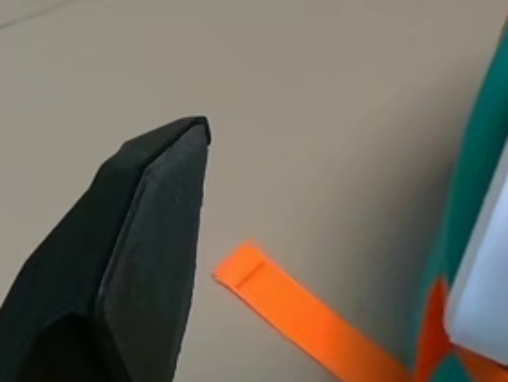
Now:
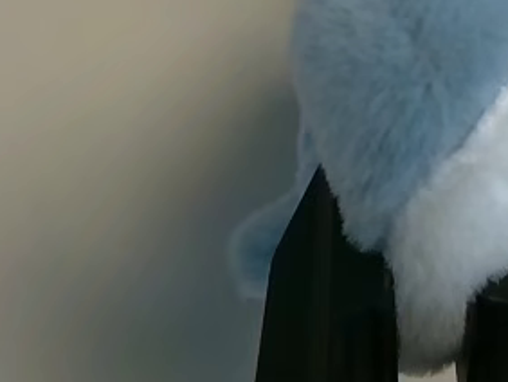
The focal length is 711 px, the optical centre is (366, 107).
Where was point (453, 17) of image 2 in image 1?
out of view
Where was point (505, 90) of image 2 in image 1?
out of view
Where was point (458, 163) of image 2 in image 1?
out of view
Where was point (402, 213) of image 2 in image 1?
out of view
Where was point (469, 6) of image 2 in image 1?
out of view
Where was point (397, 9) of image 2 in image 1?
out of view
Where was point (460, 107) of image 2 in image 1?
out of view
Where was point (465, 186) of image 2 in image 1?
out of view
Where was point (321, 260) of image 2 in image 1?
on the gripper
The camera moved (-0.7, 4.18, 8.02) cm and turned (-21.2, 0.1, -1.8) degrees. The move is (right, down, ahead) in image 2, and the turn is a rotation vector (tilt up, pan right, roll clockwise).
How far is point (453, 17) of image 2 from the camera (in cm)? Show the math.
In image 1: out of view, so can't triangulate
Estimated depth ≈ 7.9 cm
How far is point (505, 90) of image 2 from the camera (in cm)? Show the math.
In image 1: out of view, so can't triangulate
Estimated depth ≈ 7.8 cm
